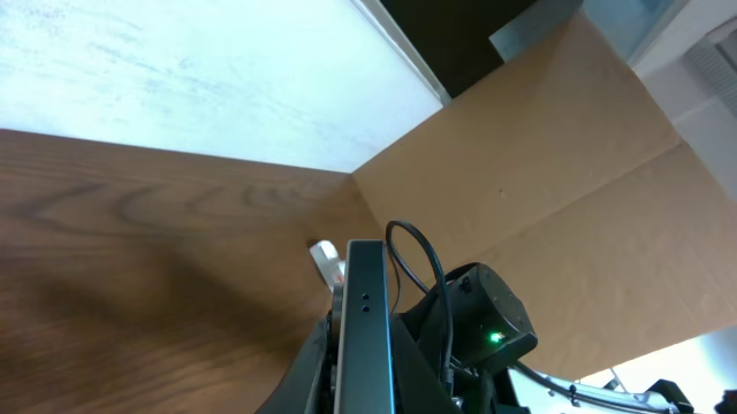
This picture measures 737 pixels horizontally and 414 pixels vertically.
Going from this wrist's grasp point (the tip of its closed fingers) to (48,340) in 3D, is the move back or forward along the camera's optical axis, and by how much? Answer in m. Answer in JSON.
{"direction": "forward", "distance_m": 0.235}

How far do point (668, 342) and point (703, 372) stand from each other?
175.3 centimetres

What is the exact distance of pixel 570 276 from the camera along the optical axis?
949 mm

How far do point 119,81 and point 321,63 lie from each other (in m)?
0.284

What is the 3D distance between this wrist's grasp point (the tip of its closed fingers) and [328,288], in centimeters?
67.9

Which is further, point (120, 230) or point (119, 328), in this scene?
point (120, 230)

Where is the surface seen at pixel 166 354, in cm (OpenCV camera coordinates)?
(-22.6, 16.3, 41.0)

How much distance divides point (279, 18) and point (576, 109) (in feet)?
2.577

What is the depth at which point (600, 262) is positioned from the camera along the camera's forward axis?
91.9cm

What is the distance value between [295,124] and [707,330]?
1014 mm

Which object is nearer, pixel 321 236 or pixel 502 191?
pixel 321 236

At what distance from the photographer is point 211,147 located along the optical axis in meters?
0.646

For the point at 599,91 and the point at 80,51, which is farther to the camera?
the point at 599,91

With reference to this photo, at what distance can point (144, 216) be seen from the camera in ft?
1.592

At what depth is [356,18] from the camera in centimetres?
53.9

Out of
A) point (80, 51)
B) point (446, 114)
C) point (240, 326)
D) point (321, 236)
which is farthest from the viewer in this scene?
point (446, 114)

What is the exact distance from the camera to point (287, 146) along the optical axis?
80.4 centimetres

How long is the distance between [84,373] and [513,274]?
931 mm

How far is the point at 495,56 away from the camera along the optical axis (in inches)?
40.58

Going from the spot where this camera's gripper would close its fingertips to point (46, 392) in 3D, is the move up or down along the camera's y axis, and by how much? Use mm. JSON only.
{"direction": "down", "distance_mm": 121}

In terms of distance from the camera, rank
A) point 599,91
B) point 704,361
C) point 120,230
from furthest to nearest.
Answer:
point 704,361 → point 599,91 → point 120,230

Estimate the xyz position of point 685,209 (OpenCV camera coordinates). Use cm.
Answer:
(71.9, 0.5, 84.5)

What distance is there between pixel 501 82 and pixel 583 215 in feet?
1.344

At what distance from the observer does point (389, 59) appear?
692 millimetres

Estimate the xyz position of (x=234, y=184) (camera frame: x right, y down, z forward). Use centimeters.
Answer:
(-25.0, -4.2, 68.4)

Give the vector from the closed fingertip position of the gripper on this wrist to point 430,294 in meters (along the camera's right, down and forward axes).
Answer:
(0.045, 0.032, 0.187)

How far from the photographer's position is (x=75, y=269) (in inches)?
14.95
